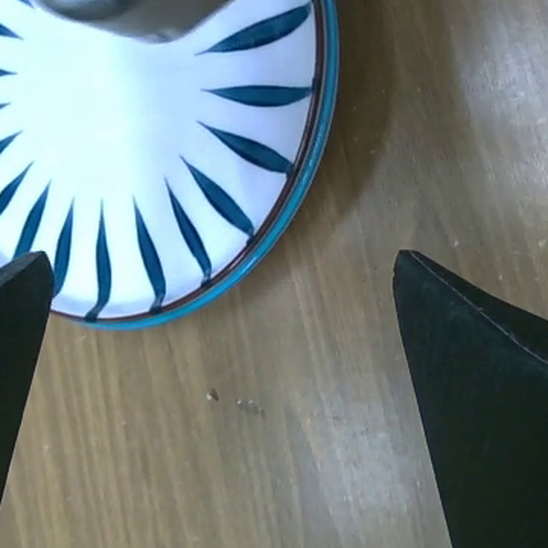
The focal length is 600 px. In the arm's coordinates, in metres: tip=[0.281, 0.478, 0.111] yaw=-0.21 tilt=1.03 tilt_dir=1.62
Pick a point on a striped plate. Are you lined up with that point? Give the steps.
Striped plate: pixel (154, 165)
Where the gripper would land, going straight down: (320, 260)
Offset right in the image ≈ -0.067 m
Offset up in the image ≈ 0.040 m
Image right, in the arm's axes = (cos(yaw), sin(yaw)) = (cos(-0.21), sin(-0.21)) = (0.978, -0.208)
Image up, in the arm's axes = (-sin(yaw), cos(yaw)) = (0.208, 0.978)
Move = offset right × image right + offset up × image up = -0.067 × (0.978, -0.208) + 0.040 × (0.208, 0.978) = (-0.057, 0.053) m
New position = tip + move = (0.281, 0.478) + (-0.057, 0.053) = (0.224, 0.531) m
Length of the move = √((-0.057)² + 0.053²) = 0.078 m
Lined up (within 0.02 m)? 0.078 ≥ 0.02, so no
